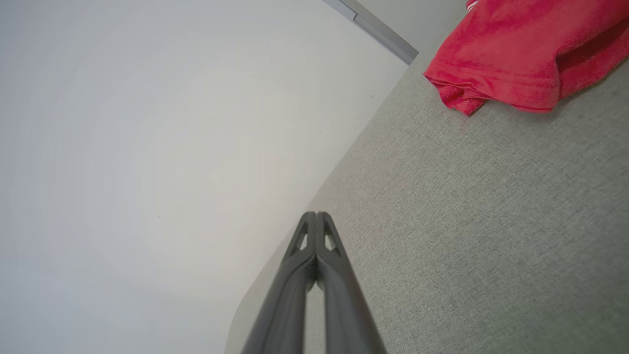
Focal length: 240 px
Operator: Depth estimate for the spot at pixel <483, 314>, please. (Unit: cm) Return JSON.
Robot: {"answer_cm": 15.3}
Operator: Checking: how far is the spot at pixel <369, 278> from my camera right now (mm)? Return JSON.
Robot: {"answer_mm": 248}
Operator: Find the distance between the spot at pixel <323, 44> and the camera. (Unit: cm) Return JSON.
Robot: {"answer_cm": 55.1}
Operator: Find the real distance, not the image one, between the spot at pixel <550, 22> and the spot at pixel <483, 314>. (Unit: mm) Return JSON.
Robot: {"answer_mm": 192}
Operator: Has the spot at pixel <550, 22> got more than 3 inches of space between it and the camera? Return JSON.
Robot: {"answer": true}
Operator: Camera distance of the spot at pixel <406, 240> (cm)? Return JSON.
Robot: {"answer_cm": 22.9}
